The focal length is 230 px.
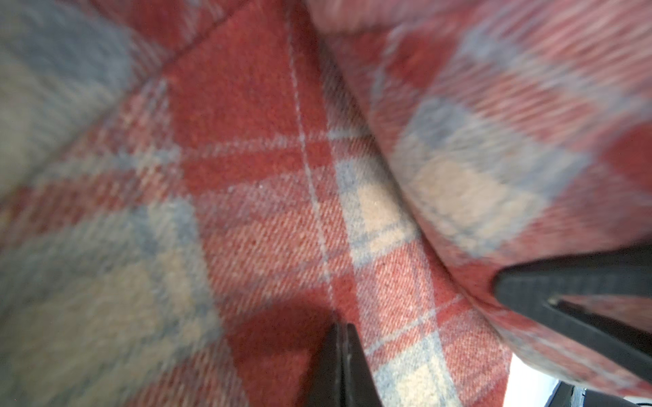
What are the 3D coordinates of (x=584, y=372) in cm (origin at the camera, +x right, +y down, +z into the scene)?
(10.8, 6.9, 10.0)

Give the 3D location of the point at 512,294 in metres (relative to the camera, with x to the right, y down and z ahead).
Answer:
(0.065, 0.031, 0.085)

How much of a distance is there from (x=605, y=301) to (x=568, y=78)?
7.6 cm

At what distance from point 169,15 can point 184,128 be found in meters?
0.027

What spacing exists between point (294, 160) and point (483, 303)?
0.107 metres

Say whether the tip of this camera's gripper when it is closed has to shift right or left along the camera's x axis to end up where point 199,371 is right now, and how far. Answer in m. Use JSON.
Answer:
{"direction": "left", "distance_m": 0.042}

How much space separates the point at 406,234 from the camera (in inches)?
4.57

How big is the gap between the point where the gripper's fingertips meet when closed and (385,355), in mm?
33

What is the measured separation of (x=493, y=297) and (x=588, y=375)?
0.055 meters

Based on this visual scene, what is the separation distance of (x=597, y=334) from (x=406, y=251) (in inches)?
2.71

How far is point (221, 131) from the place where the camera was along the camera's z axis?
69mm

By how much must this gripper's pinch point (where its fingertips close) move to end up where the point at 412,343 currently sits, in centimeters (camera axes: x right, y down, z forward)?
(3.9, 1.7, 2.5)

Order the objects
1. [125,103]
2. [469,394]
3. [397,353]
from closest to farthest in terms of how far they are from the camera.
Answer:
[125,103] → [397,353] → [469,394]

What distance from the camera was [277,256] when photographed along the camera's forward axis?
8.3 cm

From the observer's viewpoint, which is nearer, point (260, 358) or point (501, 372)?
point (260, 358)

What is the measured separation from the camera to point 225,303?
0.245ft

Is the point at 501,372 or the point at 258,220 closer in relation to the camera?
the point at 258,220

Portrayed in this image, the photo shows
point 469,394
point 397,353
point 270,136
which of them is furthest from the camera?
point 469,394

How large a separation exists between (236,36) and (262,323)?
87 mm

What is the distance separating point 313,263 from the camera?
0.296 feet

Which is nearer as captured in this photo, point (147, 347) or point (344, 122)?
point (147, 347)

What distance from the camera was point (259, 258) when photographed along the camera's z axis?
0.080 metres

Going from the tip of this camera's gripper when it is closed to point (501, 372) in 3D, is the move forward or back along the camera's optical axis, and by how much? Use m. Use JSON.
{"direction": "forward", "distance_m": 0.063}

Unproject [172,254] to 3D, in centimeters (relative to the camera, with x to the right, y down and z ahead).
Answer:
(-4.7, 1.3, 6.6)

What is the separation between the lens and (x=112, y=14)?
0.055 metres

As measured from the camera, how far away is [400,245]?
11.4cm

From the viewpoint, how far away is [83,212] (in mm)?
55
